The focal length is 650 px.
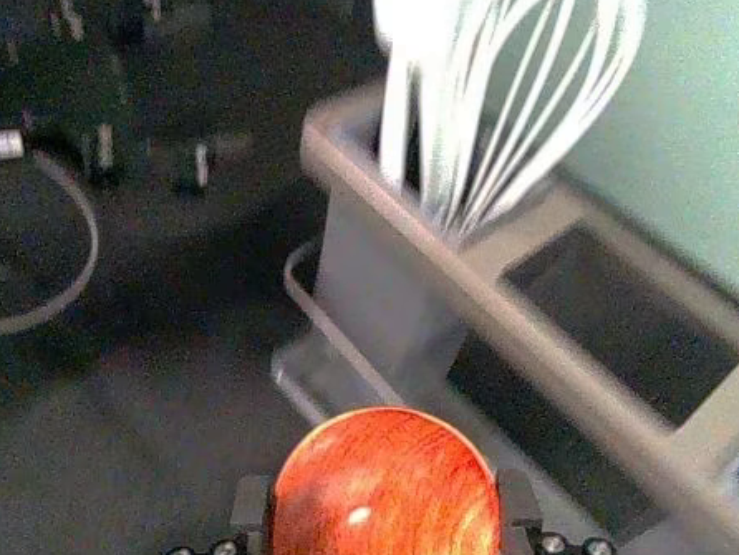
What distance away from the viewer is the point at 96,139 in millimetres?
277

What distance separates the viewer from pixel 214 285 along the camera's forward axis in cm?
37.0

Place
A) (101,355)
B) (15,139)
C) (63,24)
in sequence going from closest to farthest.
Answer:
(15,139), (63,24), (101,355)

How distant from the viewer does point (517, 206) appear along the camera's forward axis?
0.698 feet

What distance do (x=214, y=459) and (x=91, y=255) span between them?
136 mm

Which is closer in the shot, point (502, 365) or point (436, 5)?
point (436, 5)

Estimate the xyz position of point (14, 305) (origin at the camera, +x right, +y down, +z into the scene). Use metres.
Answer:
(-0.191, 0.015, 0.341)

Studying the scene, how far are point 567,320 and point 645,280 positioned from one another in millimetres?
27

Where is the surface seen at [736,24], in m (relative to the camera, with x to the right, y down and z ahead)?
(0.350, -0.243, 0.628)

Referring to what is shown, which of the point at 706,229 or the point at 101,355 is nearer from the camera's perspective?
the point at 101,355

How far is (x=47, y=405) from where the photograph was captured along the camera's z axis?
31.3cm

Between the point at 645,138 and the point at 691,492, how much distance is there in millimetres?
673

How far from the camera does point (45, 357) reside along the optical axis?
12.87 inches

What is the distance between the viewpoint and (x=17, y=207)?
37.9cm

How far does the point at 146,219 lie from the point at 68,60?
12.7 centimetres

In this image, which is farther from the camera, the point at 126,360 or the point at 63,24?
the point at 126,360

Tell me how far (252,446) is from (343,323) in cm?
8.6

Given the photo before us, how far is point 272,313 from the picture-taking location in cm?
36.6

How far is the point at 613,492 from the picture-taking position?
1.113 ft

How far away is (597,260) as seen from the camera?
0.700 ft

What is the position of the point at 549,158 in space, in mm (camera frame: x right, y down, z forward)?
(55, -37, 203)

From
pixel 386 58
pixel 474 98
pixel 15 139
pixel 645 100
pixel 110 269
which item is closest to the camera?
pixel 474 98

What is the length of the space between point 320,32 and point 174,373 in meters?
0.345
